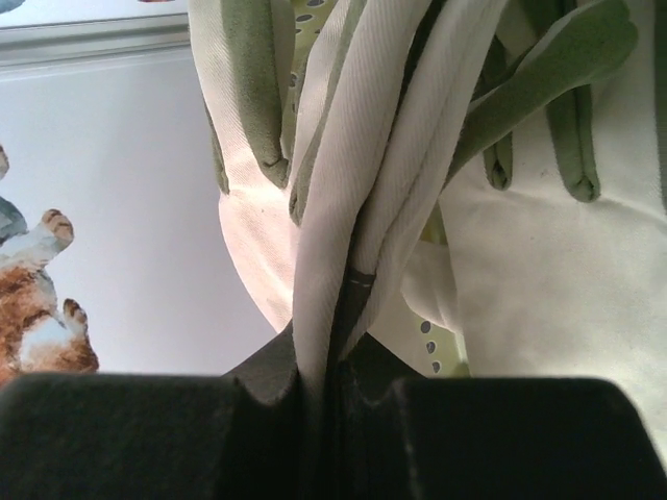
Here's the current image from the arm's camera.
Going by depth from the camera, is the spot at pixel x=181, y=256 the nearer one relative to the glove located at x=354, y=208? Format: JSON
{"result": false}
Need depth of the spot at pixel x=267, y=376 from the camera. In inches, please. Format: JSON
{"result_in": 3.1}
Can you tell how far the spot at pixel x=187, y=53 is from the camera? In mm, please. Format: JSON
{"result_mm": 530}
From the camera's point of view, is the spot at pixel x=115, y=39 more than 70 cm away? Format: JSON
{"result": false}
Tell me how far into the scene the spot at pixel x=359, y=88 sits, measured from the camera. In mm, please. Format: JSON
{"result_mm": 71}
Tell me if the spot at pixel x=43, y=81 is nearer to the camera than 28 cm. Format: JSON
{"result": false}
